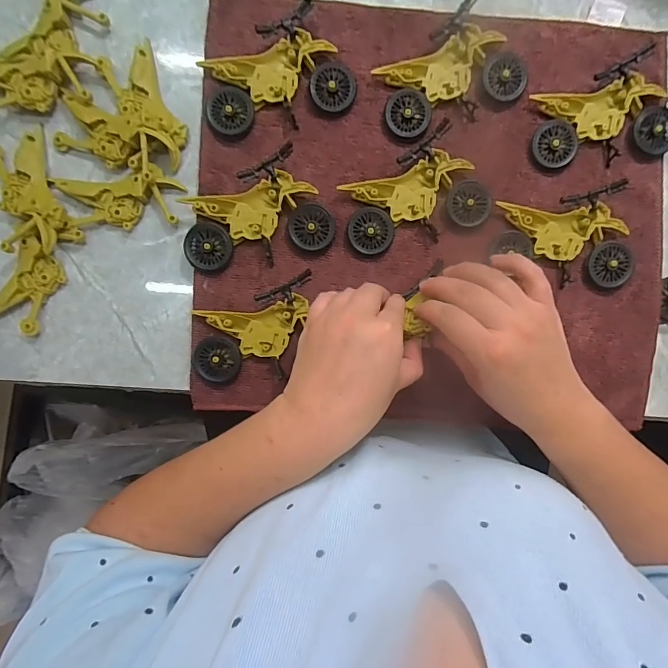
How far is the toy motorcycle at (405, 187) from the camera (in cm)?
32.9
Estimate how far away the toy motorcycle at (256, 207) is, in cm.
32.5
